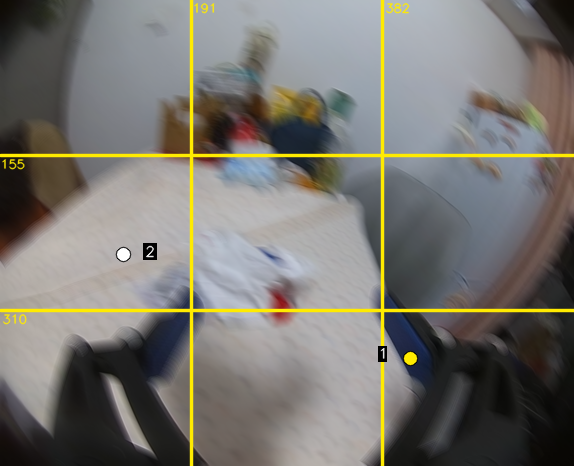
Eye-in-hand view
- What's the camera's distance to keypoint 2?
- Estimated at 26.4 cm.
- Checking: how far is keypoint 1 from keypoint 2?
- 35.4 cm
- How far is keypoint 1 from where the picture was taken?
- Keypoint 1 sits about 6.6 cm away.
